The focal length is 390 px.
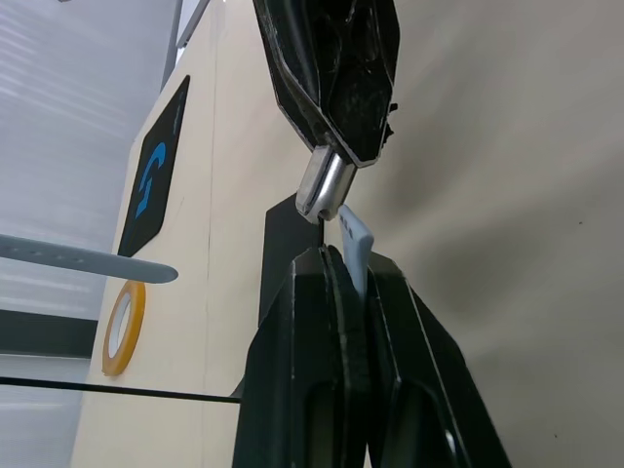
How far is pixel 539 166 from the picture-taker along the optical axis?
0.12m

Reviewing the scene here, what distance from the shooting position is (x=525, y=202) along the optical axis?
0.12 meters

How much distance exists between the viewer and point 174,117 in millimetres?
539

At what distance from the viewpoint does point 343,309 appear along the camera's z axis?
0.07 meters

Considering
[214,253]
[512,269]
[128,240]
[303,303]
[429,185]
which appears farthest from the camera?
[128,240]

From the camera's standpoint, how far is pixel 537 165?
0.12 m

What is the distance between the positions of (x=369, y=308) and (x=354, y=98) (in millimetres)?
43

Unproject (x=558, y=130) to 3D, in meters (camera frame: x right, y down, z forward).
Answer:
(0.076, -0.032, 0.117)

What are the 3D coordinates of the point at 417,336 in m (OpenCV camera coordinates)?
(0.017, 0.017, 0.062)

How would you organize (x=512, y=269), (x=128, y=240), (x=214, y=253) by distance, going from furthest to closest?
1. (x=128, y=240)
2. (x=214, y=253)
3. (x=512, y=269)

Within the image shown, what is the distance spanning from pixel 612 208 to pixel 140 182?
1.936ft

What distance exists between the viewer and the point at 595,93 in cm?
11.1

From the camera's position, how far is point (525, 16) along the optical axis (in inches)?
5.46

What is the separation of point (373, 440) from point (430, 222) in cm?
10.1

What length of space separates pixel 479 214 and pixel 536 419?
64 millimetres

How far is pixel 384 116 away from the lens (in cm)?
8.2

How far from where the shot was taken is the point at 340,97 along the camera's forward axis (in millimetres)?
78

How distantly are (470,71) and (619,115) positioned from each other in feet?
0.20

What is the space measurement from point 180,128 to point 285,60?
1.528 feet

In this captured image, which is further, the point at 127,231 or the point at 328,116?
the point at 127,231

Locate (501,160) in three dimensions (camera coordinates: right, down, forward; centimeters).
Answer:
(6.5, -2.5, 13.0)

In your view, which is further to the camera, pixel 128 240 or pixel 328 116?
pixel 128 240

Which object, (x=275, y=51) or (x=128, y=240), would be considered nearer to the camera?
(x=275, y=51)
